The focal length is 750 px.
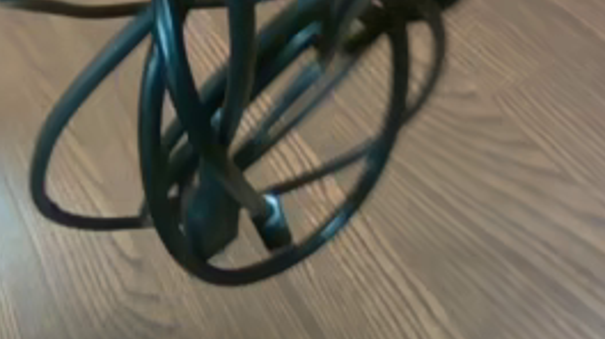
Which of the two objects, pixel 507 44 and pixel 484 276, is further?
pixel 507 44

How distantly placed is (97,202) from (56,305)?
0.325 ft

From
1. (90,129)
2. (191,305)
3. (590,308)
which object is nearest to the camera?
(590,308)

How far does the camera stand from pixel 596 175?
524 mm

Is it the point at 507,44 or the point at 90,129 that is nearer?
the point at 507,44

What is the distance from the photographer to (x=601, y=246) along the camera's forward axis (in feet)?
1.63

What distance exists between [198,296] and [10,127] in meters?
0.31

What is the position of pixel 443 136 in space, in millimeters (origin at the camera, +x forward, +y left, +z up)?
(573, -100, 23)

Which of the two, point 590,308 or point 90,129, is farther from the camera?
point 90,129

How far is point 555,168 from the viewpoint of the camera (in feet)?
1.75

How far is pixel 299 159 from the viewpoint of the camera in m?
0.60

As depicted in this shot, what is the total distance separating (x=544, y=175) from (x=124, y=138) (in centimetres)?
35.1

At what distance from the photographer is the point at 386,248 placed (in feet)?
1.76

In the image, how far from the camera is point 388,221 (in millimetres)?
548

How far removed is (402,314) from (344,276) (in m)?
0.05

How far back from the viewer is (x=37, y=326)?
58.5cm

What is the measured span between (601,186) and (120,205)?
36.5cm

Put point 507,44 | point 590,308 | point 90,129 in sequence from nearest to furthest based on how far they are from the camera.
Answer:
point 590,308 < point 507,44 < point 90,129

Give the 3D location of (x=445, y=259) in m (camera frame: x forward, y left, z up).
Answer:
(0.520, -0.094, -0.062)

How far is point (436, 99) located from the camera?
59.2 cm

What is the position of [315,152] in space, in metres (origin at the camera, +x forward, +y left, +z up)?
(0.597, -0.008, 0.013)

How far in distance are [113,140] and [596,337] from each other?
42.1 cm

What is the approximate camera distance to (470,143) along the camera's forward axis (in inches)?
22.16
